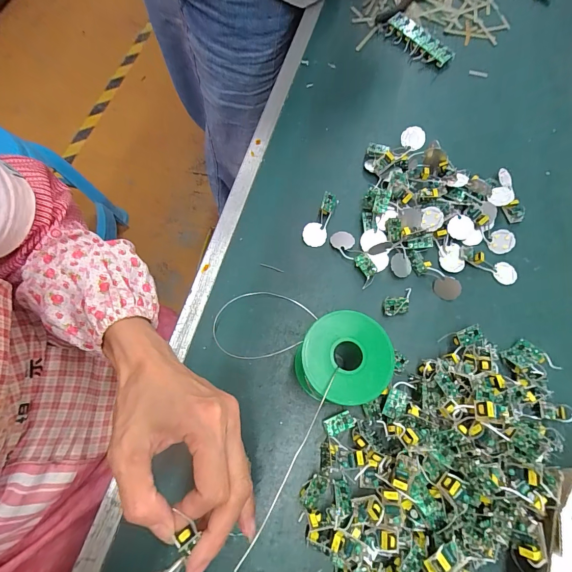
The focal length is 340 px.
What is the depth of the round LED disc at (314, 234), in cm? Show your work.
Edges: (314, 222), (314, 247)
Actual span ~ 2.7 cm
Span in pixels = 247 - 222 = 25 px
Distance = focal length * actual span / span in pixels = 340 * 2.7 / 25 = 36.7 cm
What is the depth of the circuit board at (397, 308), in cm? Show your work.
Edges: (382, 306), (409, 306)
Actual span ~ 2.6 cm
Span in pixels = 409 - 382 = 27 px
Distance = focal length * actual span / span in pixels = 340 * 2.6 / 27 = 32.7 cm
